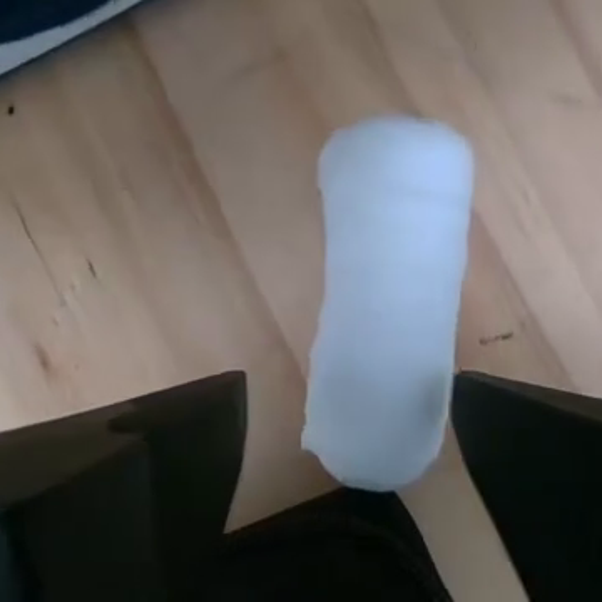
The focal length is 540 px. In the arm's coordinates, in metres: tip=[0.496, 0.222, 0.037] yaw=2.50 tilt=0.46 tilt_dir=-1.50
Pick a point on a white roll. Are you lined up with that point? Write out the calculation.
White roll: pixel (388, 301)
Spot straight below the gripper: (357, 398)
Offset right in the picture ≈ 0.006 m
Offset up in the picture ≈ 0.020 m
Picture right, in the arm's axes = (cos(yaw), sin(yaw)) = (cos(2.50), sin(2.50)) = (-0.801, 0.598)
Picture up, in the arm's axes = (-sin(yaw), cos(yaw)) = (-0.598, -0.801)
Move = offset right · picture right + offset up · picture up = 0.006 · (-0.801, 0.598) + 0.020 · (-0.598, -0.801) = (-0.017, -0.012) m
New position = tip + move = (0.496, 0.222) + (-0.017, -0.012) = (0.479, 0.210) m
Length of the move = √((-0.017)² + (-0.012)²) = 0.021 m
Lined up (within 0.02 m)? 0.021 ≥ 0.02, so no
